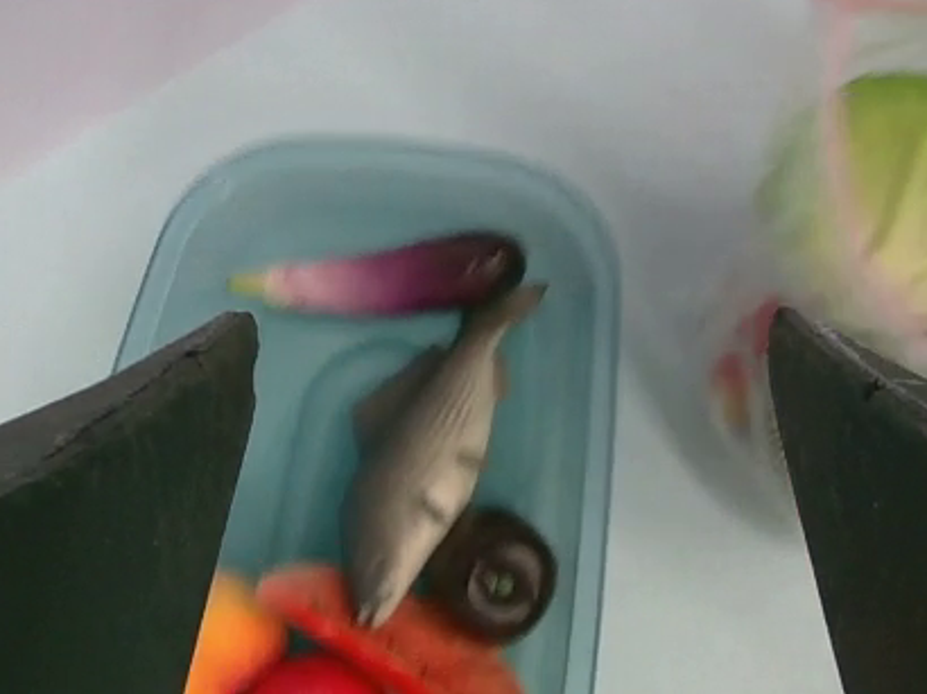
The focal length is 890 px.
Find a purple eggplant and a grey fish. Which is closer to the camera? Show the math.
Purple eggplant: at (462, 270), depth ≈ 49.2 cm
Grey fish: at (421, 428), depth ≈ 44.6 cm
Depths: 44.6 < 49.2
Closer to the camera: grey fish
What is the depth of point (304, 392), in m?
0.494
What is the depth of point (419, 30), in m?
0.613
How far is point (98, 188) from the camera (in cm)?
55.8
